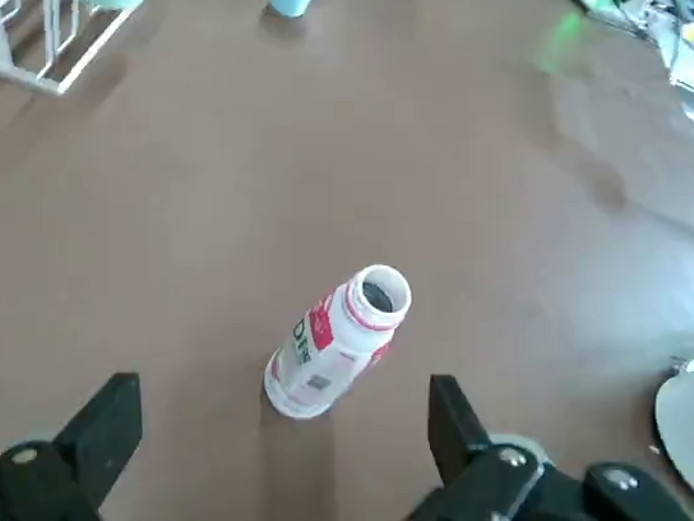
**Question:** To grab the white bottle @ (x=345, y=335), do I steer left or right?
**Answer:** Right.

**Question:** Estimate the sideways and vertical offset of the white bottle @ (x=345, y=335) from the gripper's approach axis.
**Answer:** Right by 2 centimetres, down by 4 centimetres.

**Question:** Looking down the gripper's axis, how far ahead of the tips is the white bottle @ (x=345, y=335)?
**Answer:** 15 centimetres.

